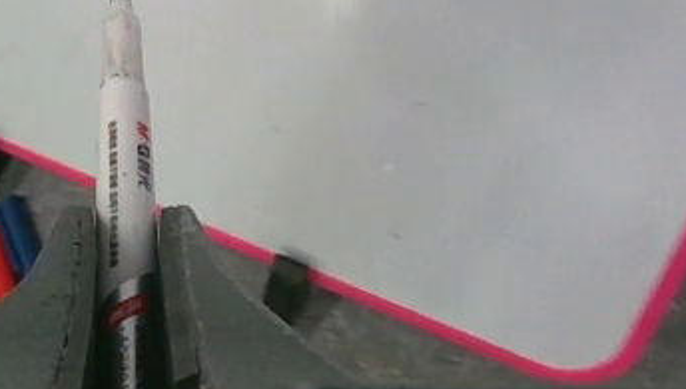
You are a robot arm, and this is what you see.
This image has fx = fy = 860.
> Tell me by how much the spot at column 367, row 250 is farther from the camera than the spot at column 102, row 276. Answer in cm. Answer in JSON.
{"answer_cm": 22.6}
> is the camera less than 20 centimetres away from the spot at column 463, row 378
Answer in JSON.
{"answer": false}
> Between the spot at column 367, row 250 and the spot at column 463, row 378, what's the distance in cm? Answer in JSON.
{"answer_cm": 6.5}
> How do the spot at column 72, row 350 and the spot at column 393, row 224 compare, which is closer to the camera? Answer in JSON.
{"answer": "spot at column 72, row 350"}
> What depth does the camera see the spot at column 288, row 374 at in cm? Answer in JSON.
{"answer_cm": 7.8}
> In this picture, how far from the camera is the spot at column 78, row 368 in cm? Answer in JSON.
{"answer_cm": 7.6}
